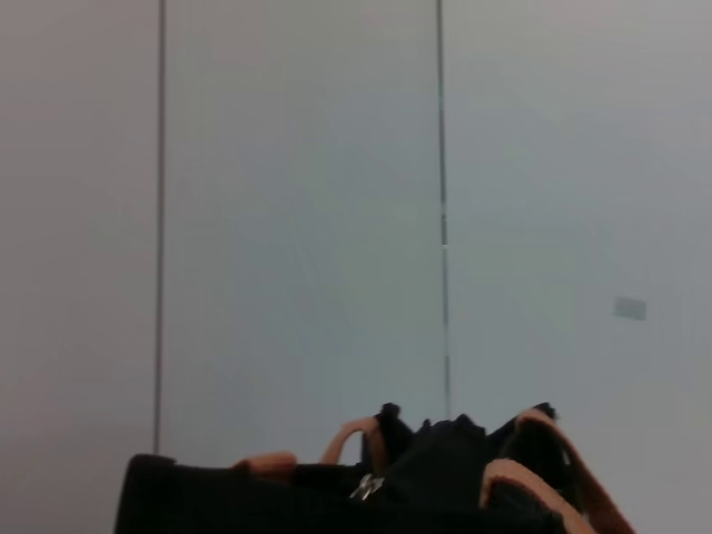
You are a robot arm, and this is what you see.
Find the depth of point (473, 66). I need it in cm.
=> about 79.1 centimeters
At what distance from the camera does point (32, 312) appear (cm)?
=> about 40.1 centimeters
Which one is deeper in the image, the pale panelled wall at (302, 223) or point (632, 122)?
=> point (632, 122)
